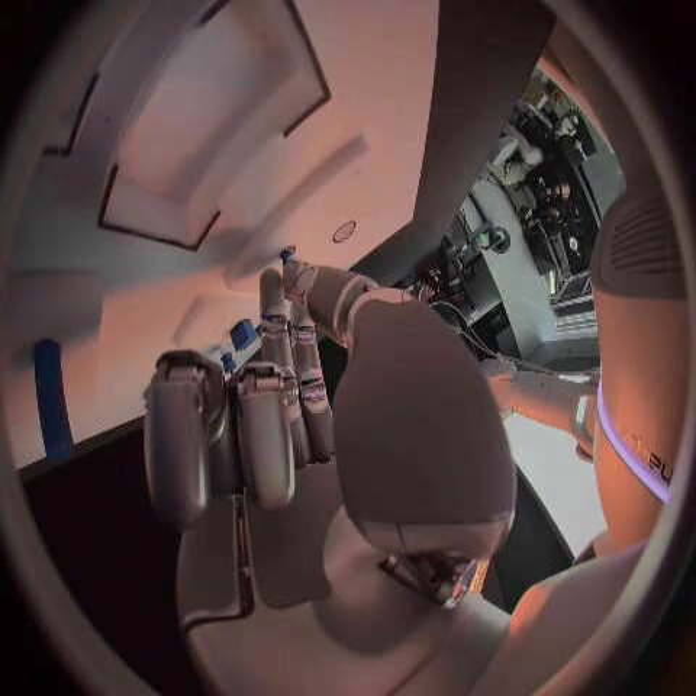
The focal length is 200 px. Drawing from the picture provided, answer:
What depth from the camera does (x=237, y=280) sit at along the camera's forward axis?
0.408 ft

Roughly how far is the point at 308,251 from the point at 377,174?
0.237ft

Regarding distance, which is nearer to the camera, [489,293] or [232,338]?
[232,338]

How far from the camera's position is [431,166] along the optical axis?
14.2 centimetres

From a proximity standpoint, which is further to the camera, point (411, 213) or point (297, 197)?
point (411, 213)

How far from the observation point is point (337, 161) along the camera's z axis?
9.0 centimetres

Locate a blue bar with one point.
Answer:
[52,399]

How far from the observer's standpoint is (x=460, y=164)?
0.535ft

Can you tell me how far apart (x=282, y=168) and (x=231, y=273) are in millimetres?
67

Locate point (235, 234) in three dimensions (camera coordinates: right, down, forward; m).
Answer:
(-0.059, -0.049, 0.090)

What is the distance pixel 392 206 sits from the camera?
171 millimetres

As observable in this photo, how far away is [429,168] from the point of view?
0.145m

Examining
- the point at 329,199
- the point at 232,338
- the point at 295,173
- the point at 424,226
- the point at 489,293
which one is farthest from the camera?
the point at 489,293

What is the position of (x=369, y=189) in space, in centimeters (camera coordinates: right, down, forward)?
(1.9, -9.4, 12.8)

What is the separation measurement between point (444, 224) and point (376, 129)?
1.084 ft

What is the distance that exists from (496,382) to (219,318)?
0.533 m

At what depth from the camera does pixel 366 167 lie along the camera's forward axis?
107 millimetres

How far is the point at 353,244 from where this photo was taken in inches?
7.54
